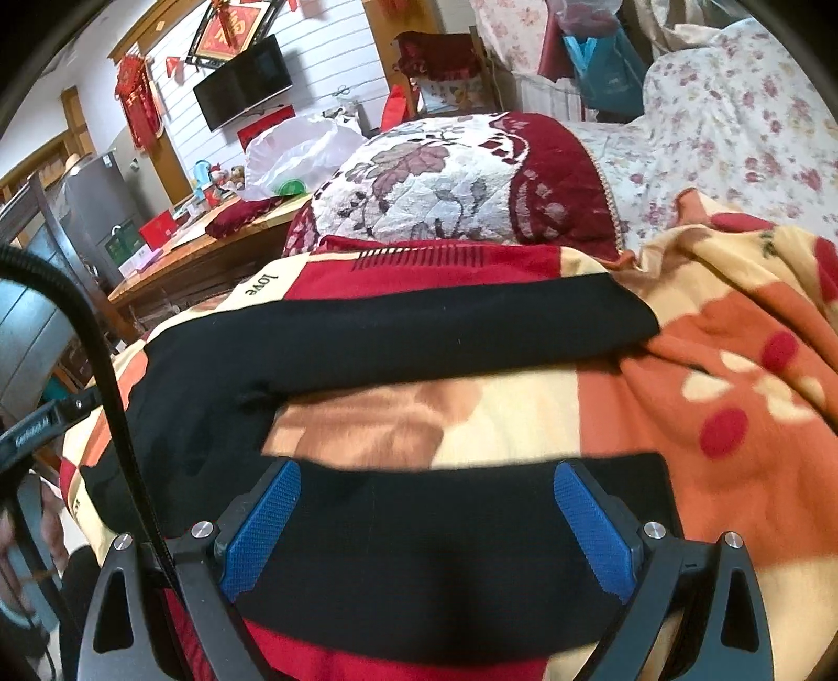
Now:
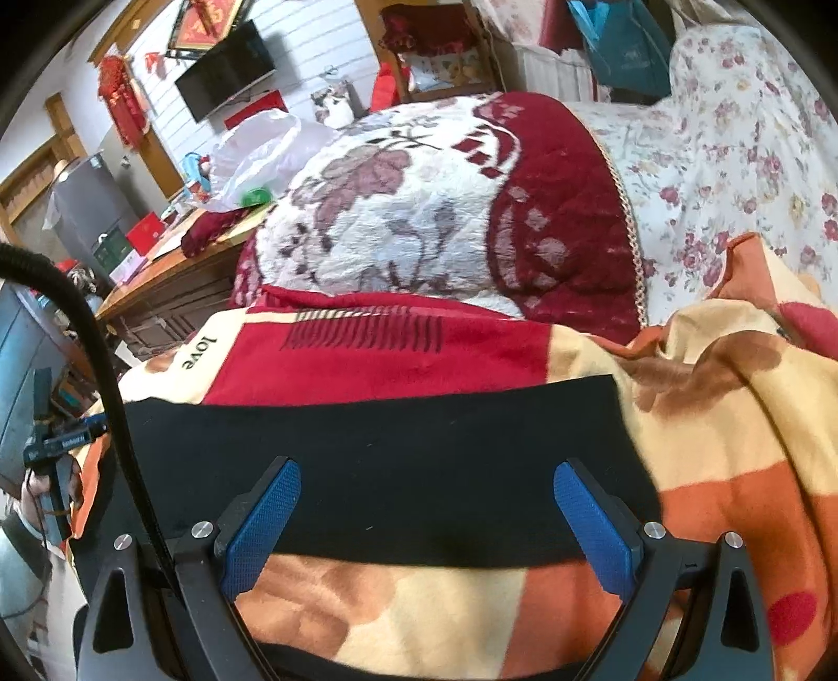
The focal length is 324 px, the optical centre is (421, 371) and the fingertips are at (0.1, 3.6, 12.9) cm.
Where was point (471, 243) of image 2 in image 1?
[498, 205]
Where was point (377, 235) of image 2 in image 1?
[426, 200]
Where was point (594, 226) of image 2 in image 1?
[583, 195]
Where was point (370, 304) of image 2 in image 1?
[422, 246]
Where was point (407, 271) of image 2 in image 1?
[450, 225]
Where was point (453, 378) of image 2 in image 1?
[495, 278]
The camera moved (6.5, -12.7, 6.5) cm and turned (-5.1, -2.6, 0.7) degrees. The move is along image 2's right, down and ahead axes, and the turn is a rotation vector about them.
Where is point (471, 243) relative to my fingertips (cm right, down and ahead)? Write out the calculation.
Same point in image 1: (498, 205)
Lens distortion: too large to triangulate
Depth by eye ≈ 27.4 cm
Right of the camera ≈ 4.5 cm
Down from the camera ≈ -11.6 cm
From the fingertips = (right, down, depth) − fingertips = (4.5, -11.6, 27.4) − (0.1, 3.6, 12.9) = (4.4, -15.2, 14.5) cm
Is that point where the fingertips would close? no
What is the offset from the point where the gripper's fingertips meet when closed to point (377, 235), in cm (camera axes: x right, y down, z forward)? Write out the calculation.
Same point in image 1: (426, 200)
Lens distortion: too large to triangulate
Depth by eye ≈ 30.5 cm
Right of the camera ≈ -4.4 cm
Down from the camera ≈ -13.7 cm
From the fingertips = (right, down, depth) − fingertips = (-4.4, -13.7, 30.5) − (0.1, 3.6, 12.9) = (-4.5, -17.3, 17.6) cm
Is that point where the fingertips would close? no
